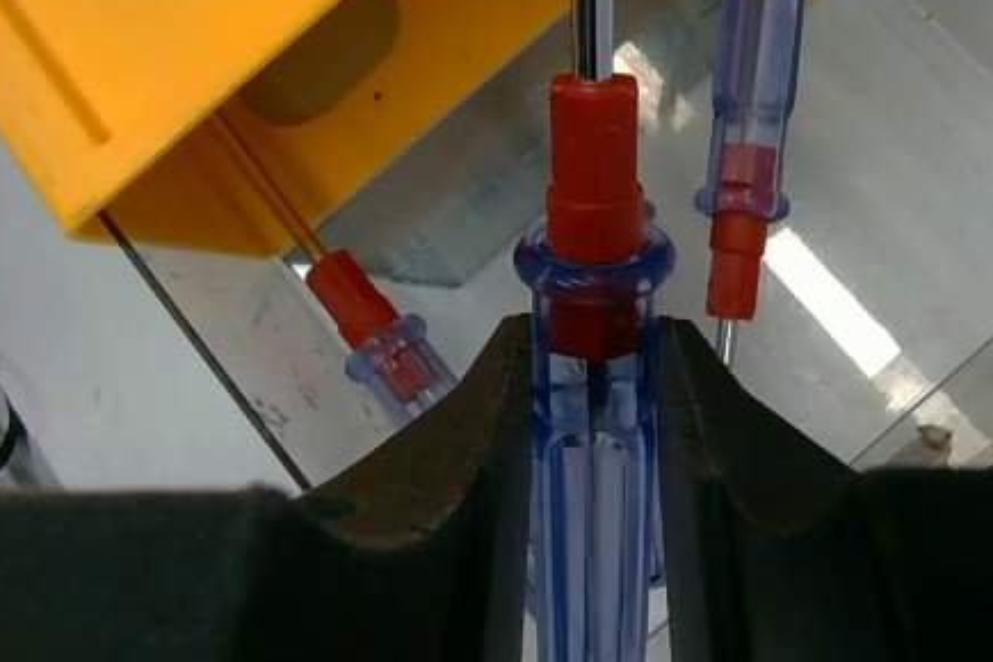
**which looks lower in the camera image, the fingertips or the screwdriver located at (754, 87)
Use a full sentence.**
In the camera image, the fingertips appear lower than the screwdriver located at (754, 87).

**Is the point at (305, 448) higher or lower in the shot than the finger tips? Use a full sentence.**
The point at (305, 448) is lower in the shot.

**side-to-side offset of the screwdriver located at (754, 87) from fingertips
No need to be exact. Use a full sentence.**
Measured left/right from the fingertips, the screwdriver located at (754, 87) sits 35 mm to the right.

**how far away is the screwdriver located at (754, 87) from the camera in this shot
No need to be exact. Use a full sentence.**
Relative to the camera, the screwdriver located at (754, 87) sits at a depth of 195 mm.

